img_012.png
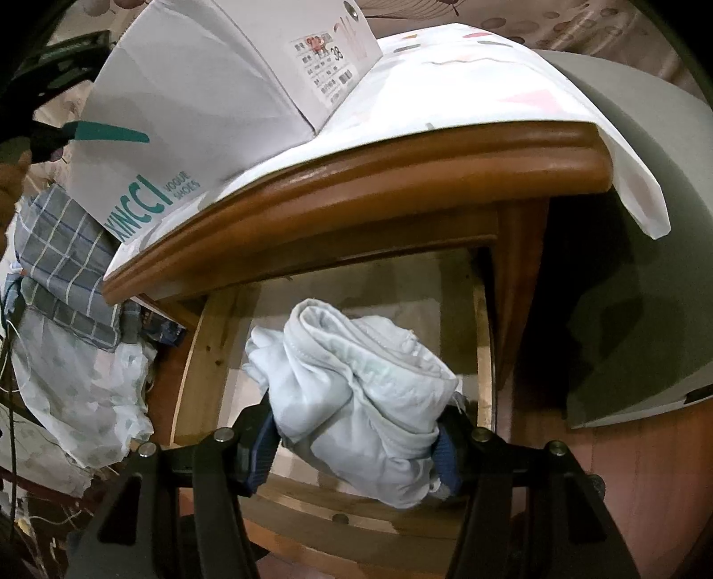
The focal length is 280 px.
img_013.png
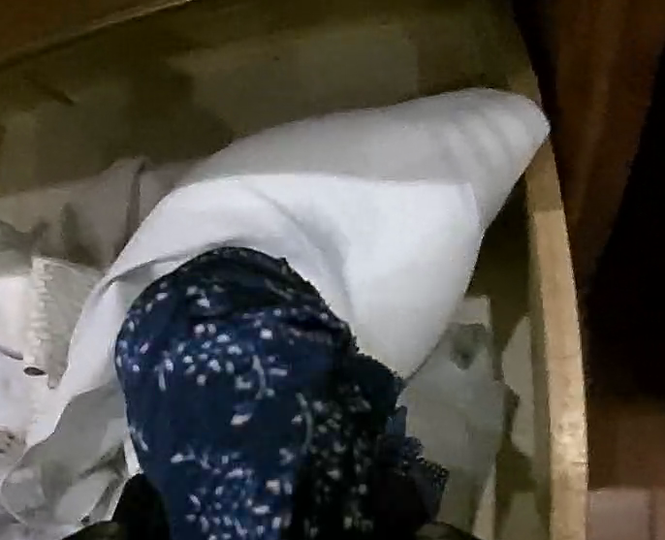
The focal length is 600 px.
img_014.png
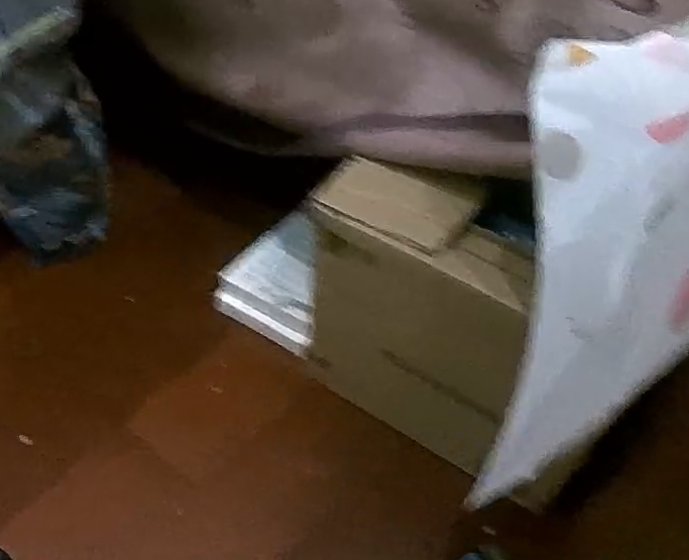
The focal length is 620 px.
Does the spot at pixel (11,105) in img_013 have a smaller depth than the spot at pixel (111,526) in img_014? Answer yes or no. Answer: yes
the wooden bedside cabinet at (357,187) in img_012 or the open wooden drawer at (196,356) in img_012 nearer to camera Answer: wooden bedside cabinet
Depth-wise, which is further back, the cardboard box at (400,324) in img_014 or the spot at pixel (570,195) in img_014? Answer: cardboard box at (400,324) in img_014
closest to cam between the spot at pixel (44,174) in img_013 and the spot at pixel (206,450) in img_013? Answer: spot at pixel (206,450) in img_013
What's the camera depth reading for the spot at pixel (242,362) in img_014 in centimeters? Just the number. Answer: 69.9
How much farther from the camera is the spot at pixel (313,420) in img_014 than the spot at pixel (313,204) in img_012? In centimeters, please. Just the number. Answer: 55.3
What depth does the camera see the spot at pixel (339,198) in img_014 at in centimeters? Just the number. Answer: 52.6
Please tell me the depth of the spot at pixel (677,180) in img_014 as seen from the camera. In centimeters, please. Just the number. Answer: 34.3
